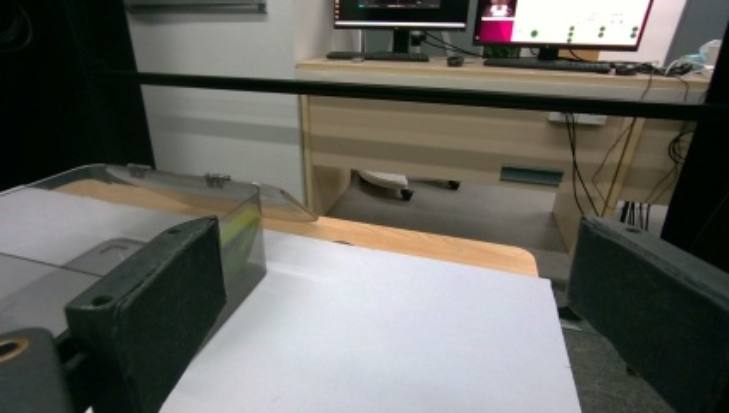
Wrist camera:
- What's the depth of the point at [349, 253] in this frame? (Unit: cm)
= 44.8
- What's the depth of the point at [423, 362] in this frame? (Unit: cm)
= 30.3
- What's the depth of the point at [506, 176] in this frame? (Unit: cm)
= 140.4
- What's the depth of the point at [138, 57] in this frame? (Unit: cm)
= 152.7
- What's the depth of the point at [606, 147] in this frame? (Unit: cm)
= 124.2
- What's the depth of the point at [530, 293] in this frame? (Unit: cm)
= 38.3
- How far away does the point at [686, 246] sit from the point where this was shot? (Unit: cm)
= 106.0
